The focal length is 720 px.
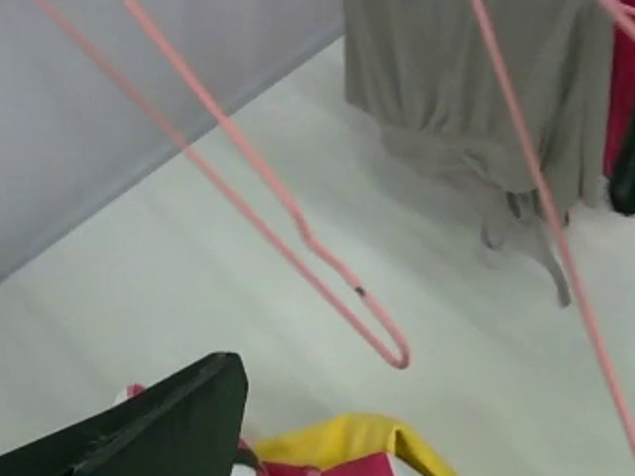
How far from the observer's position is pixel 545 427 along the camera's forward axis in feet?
1.951

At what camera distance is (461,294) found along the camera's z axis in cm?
68.6

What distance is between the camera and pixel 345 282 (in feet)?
2.358

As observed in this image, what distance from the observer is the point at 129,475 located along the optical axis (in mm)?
101

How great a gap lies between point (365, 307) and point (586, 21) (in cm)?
34.8

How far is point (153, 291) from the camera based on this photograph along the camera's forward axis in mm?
761

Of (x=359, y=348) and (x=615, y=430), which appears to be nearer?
(x=615, y=430)

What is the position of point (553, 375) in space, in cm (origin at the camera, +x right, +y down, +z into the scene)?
(21.1, 12.4, 61.9)

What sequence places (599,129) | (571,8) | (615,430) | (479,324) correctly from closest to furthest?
(571,8) < (599,129) < (615,430) < (479,324)

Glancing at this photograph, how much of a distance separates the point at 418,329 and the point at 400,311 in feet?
0.089

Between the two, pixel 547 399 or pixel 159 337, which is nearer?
pixel 547 399

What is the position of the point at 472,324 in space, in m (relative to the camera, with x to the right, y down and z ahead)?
(0.146, 0.082, 0.665)

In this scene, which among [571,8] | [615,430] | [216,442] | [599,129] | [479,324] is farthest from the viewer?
[479,324]

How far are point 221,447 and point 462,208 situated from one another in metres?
0.633

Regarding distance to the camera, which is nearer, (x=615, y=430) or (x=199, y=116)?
(x=615, y=430)

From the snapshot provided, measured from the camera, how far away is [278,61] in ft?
2.999

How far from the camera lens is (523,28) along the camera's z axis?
48.4 centimetres

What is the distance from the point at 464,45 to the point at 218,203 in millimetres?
368

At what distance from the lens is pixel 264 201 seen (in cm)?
80.0

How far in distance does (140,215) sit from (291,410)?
297 millimetres

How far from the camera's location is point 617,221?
697mm

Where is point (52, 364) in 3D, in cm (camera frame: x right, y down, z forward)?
(-25.3, 12.4, 73.4)

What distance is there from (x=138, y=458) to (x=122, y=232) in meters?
0.733
